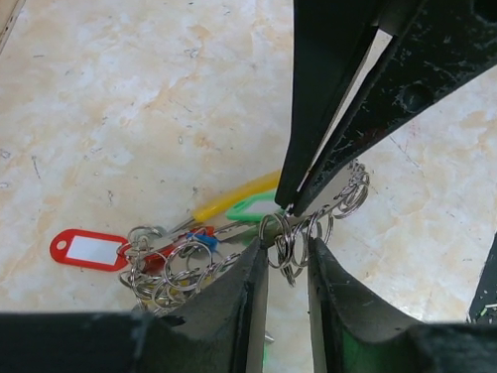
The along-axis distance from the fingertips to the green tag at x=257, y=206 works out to 2.9 cm.
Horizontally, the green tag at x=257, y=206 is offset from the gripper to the left.
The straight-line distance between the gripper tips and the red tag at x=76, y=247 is 15.1 cm.
